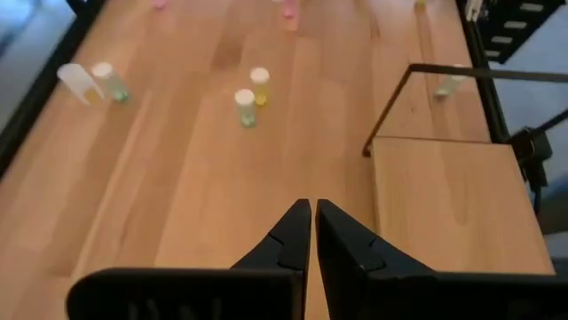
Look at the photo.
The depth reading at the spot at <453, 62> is 0.530 meters.
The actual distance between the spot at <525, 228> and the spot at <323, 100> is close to 0.324 meters.
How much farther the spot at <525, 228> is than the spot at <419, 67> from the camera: 0.073 meters.
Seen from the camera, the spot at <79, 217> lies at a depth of 0.379 meters.
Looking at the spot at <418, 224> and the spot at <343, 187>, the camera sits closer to the spot at <418, 224>.
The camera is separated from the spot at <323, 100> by 0.480 meters.
